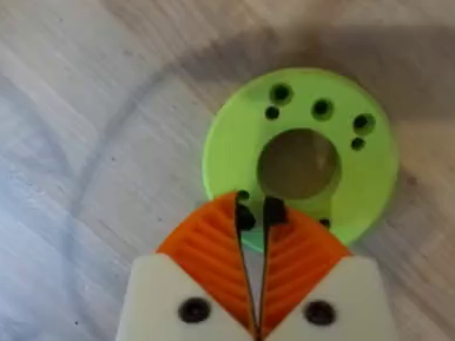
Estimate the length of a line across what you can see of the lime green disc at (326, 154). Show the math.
Physical size ≈ 9.4 cm
Opposite edges: (211, 126), (397, 172)
Size in pixels = √((397 - 211)² + (172 - 126)²) = 192 px
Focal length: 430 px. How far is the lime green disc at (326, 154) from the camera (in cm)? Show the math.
Distance from the camera = focal length · physical size / size in pixels = 430 · 9.4 / 192 = 21.1 cm
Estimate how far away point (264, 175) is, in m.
0.221
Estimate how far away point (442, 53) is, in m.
0.204
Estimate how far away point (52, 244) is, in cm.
23.7
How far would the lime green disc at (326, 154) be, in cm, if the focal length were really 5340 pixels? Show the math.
Distance from the camera = focal length · physical size / size in pixels = 5340 · 9.4 / 192 = 261.4 cm
